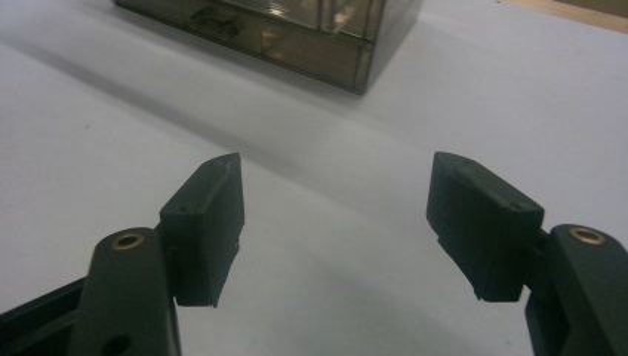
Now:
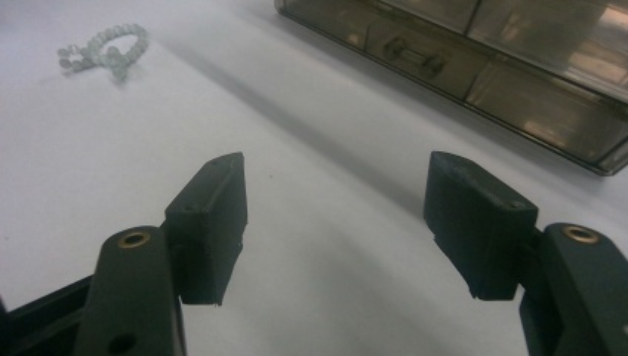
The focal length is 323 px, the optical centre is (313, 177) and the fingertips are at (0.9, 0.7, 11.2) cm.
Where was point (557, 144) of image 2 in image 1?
[327, 76]
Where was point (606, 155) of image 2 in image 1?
[354, 77]
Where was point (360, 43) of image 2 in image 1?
[180, 20]
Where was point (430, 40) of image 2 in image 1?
[227, 11]
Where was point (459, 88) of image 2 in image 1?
[255, 44]
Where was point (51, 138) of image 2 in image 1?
out of view
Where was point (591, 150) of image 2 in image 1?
[346, 76]
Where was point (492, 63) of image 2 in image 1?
[272, 22]
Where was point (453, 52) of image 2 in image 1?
[246, 17]
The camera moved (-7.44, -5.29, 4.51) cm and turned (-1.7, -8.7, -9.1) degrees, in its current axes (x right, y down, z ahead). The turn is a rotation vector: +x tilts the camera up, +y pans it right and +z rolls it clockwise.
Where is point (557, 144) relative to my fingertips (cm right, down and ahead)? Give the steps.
Same point in image 1: (327, 76)
Lens distortion: small
Corrected for the turn = (327, 76) rotated by (1.7, 8.7, 9.1) degrees = (394, 71)
Disparity in x = 394 - 557 = -163 px
Pixels from centre = 394 - 313 = 81 px
Depth = (focal length · move right - pixels from centre · move ahead) / disparity = (323 · (-7.44) - 81 · 4.51) / (-163) = (-2403.12 - 365.31) / (-163) = -2768.43 / (-163) = 17.0 cm
Right of the camera = (x - centre x) · depth / focal length = (557 - 313) · 17.0 / 323 = 12.8 cm
Down from the camera = (y - centre y) · depth / focal length = (144 - 177) · 17.0 / 323 = -1.7 cm
Offset = (right, down, depth) - fingertips = (12.8, -1.7, 17.0) - (0.9, 0.7, 11.2) = (11.9, -2.4, 5.8) cm
Is that point where the fingertips would close? no
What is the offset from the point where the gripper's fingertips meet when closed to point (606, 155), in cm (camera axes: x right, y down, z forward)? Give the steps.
Same point in image 1: (354, 77)
Lens distortion: small
Corrected for the turn = (354, 77) rotated by (1.7, 8.7, 9.1) degrees = (423, 75)
Disparity in x = 423 - 606 = -183 px
Pixels from centre = 423 - 313 = 110 px
Depth = (focal length · move right - pixels from centre · move ahead) / disparity = (323 · (-7.44) - 110 · 4.51) / (-183) = (-2403.12 - 496.1) / (-183) = -2899.22 / (-183) = 15.8 cm
Right of the camera ≈ 14.5 cm
Down from the camera ≈ -1.1 cm
Offset = (right, down, depth) - fingertips = (14.5, -1.1, 15.8) - (0.9, 0.7, 11.2) = (13.6, -1.8, 4.6) cm
Is that point where the fingertips would close? no
